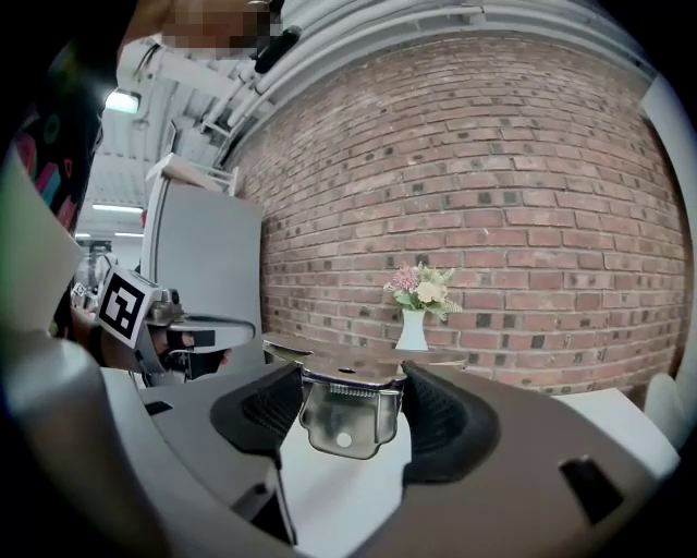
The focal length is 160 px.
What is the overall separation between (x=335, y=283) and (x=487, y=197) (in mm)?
612

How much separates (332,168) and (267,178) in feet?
2.010

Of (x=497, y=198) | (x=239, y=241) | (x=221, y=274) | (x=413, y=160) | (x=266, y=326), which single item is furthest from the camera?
(x=266, y=326)

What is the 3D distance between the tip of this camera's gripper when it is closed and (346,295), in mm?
533

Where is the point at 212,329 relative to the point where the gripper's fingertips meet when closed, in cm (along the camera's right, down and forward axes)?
(-15.3, 0.5, 4.6)

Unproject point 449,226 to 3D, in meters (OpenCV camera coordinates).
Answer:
(0.299, -0.164, 0.451)

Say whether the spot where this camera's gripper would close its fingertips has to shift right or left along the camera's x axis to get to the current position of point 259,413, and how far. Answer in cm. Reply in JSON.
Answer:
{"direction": "left", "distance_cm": 3.0}

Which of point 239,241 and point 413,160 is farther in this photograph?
point 239,241

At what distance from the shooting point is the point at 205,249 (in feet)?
1.956

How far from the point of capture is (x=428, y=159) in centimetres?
46.8

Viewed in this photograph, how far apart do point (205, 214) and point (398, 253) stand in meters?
0.855

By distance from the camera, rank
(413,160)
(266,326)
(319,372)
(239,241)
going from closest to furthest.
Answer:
(319,372), (413,160), (239,241), (266,326)

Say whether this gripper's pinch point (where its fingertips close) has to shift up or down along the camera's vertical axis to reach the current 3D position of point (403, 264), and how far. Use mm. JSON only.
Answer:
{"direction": "up", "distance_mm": 104}

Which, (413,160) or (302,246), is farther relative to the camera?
(302,246)

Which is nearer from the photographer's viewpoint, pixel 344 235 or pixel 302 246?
pixel 344 235

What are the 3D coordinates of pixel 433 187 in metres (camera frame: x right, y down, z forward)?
(0.269, -0.300, 0.468)

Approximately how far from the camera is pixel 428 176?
1.553 ft

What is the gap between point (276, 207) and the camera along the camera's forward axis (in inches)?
35.25

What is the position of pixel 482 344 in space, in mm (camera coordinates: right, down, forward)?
(394, 196, 400)

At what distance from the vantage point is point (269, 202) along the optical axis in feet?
3.068

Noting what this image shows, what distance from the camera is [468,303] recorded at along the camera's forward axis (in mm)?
427

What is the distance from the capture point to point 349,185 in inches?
24.89

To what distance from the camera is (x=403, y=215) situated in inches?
20.68

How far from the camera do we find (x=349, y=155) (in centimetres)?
63.1

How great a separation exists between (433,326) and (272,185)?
3.831 feet

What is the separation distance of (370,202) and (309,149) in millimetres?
552

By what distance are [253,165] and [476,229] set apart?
1.631 meters
